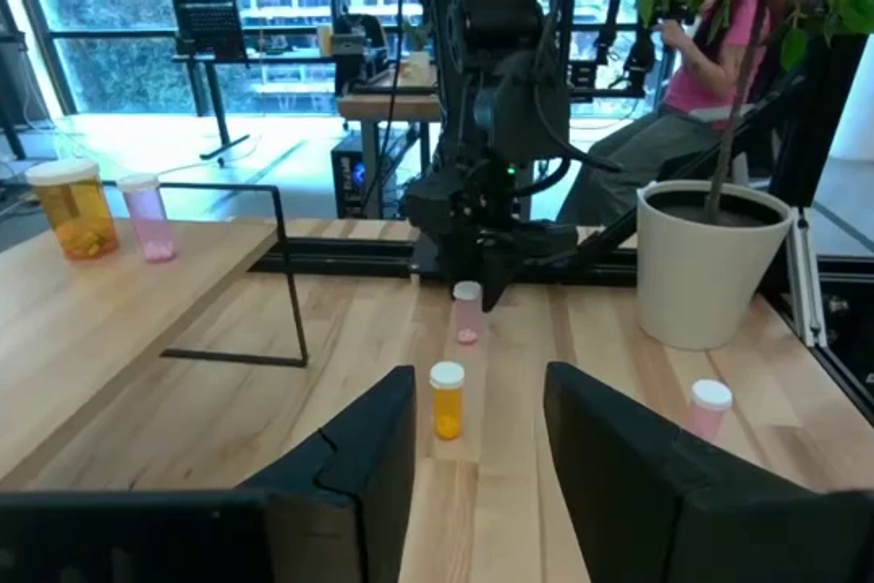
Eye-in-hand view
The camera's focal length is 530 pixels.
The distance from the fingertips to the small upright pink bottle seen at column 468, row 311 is 42 cm.
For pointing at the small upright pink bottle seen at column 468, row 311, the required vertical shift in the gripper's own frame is down.
